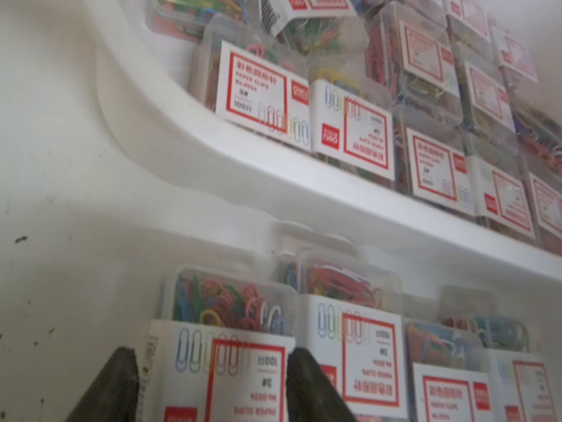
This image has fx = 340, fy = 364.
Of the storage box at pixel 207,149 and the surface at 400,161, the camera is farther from the surface at 400,161.
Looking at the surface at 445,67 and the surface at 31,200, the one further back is the surface at 445,67.
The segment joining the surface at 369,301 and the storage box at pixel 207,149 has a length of 113 millimetres.
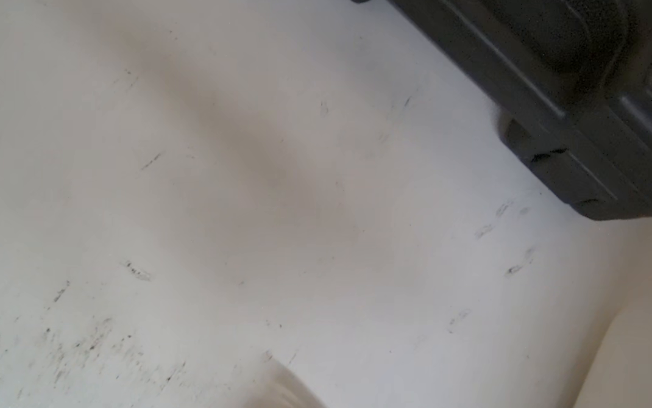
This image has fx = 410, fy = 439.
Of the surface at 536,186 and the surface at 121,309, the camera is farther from the surface at 536,186.
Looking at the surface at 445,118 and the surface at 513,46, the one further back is the surface at 445,118.
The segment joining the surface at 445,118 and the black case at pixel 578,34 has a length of 60 millimetres.
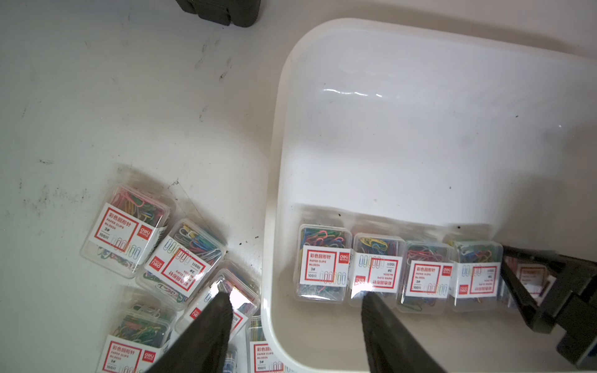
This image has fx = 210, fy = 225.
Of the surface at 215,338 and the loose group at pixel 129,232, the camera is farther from the loose group at pixel 129,232.
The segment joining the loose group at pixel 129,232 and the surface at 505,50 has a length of 337 millimetres.
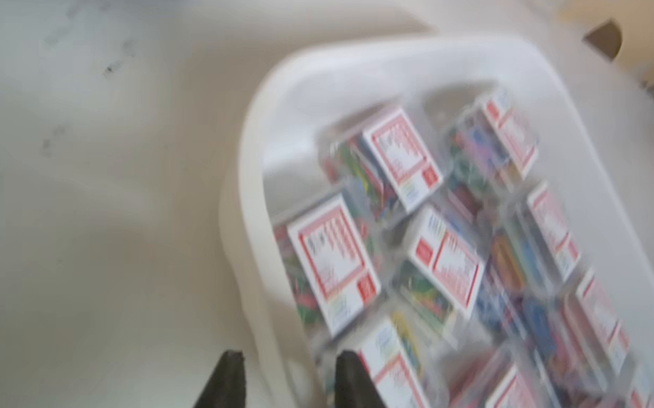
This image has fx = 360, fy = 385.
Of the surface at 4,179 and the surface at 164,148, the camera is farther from the surface at 164,148.
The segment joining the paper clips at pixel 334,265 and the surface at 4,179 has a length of 127 millimetres.
